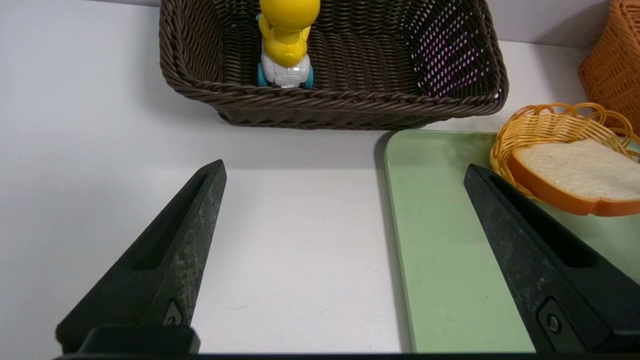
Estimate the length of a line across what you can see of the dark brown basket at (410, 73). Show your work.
Real span ≈ 29.6 cm
Edges: (160, 64), (503, 64)
Span in pixels = 503 - 160 = 343 px
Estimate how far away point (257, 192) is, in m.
0.317
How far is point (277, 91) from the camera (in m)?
0.246
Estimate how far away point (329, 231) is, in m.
0.314
